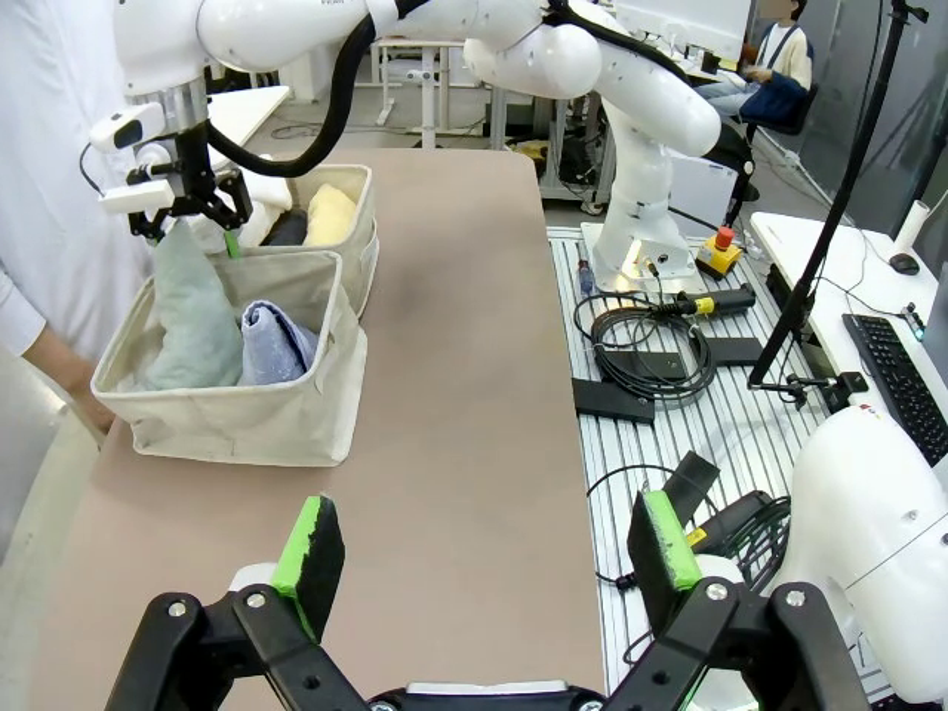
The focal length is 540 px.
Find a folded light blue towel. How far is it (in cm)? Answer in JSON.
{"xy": [279, 338], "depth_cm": 46.7}
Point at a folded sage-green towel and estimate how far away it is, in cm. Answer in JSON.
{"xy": [193, 319], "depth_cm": 55.7}
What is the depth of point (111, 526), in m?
0.497
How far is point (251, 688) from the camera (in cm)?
40.2
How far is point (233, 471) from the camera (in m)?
0.562
